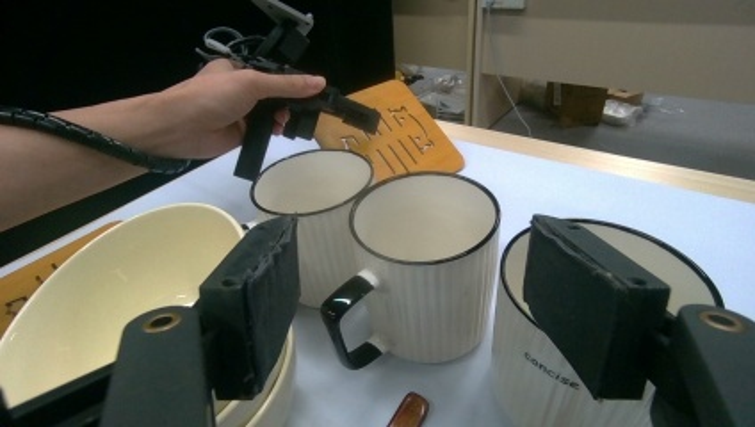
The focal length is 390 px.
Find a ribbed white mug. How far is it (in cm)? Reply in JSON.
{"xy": [426, 216], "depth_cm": 26.9}
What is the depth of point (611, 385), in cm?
7.0
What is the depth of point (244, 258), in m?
0.078
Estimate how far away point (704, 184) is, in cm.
41.0
